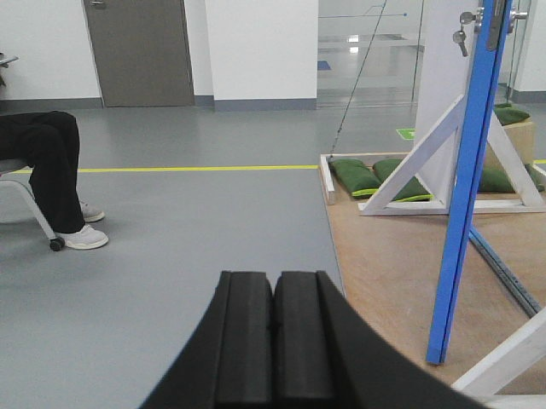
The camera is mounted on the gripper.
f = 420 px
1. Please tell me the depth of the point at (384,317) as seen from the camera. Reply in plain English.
From the lens, the point at (384,317) is about 1.39 m away.
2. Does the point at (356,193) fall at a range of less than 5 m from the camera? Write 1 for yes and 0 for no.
1
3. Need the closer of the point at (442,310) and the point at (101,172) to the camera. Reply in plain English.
Between the point at (101,172) and the point at (442,310), the nearer to the camera turns out to be the point at (442,310).
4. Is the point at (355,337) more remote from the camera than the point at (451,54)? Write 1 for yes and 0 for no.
0
